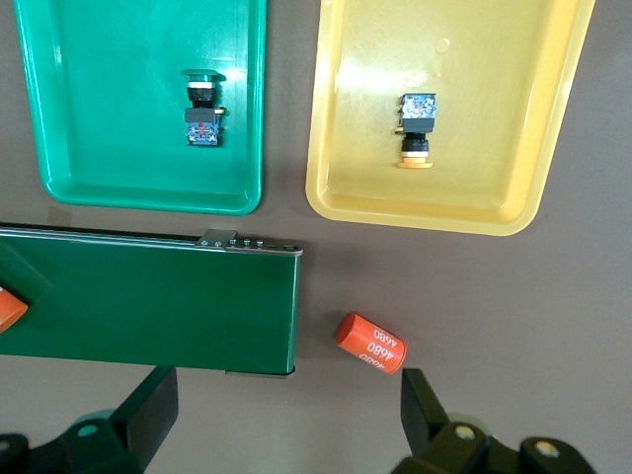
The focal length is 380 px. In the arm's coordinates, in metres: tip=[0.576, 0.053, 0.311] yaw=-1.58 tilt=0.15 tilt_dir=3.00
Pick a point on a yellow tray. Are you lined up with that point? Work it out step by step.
Yellow tray: at (497, 59)
Where the gripper would land: (312, 219)
Gap right in the image ≈ 0.202 m
Gap up in the image ≈ 0.176 m
Image right, in the arm's axes = (cos(yaw), sin(yaw)) = (cos(-1.58), sin(-1.58)) = (-0.009, -1.000)
Image up, in the arm's axes = (-sin(yaw), cos(yaw)) = (1.000, -0.009)
Move = gap right × image right + gap up × image up = 0.202 × (-0.009, -1.000) + 0.176 × (1.000, -0.009) = (0.174, -0.204) m
Goal = tip + move = (0.576, 0.053) + (0.174, -0.204) = (0.750, -0.151) m
Length of the move = √(0.174² + (-0.204)²) = 0.268 m
Lined up (within 0.02 m)? 0.268 ≥ 0.02, so no
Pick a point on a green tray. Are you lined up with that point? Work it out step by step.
Green tray: at (104, 61)
Where the gripper would land: (312, 219)
Gap right in the image ≈ -0.227 m
Gap up in the image ≈ 0.181 m
Image right, in the arm's axes = (cos(yaw), sin(yaw)) = (cos(-1.58), sin(-1.58)) = (-0.009, -1.000)
Image up, in the arm's axes = (-sin(yaw), cos(yaw)) = (1.000, -0.009)
Move = gap right × image right + gap up × image up = -0.227 × (-0.009, -1.000) + 0.181 × (1.000, -0.009) = (0.183, 0.225) m
Goal = tip + move = (0.576, 0.053) + (0.183, 0.225) = (0.759, 0.278) m
Length of the move = √(0.183² + 0.225²) = 0.290 m
Lined up (within 0.02 m)? 0.290 ≥ 0.02, so no
